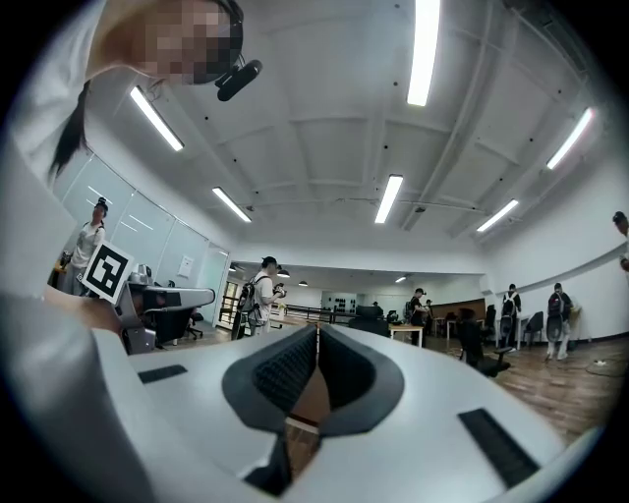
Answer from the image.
Prompt: Would you say the surface at (384, 297) lies more than 3.7 metres from where the camera is? Answer yes or no.
Response: yes

Prompt: Estimate the distance that separates the surface at (384, 297) and the surface at (292, 177). Measure in m. Number only.
Response: 4.80

Prompt: Tell me whether the surface at (206, 210) is closer to the camera than the surface at (229, 249). Answer yes or no.
Response: yes

Prompt: depth check: the surface at (214, 326) beyond the surface at (292, 177)? Answer yes or no.
Response: yes

Prompt: Report the depth value at the surface at (302, 126). Measure in m. Number only.
Response: 2.09

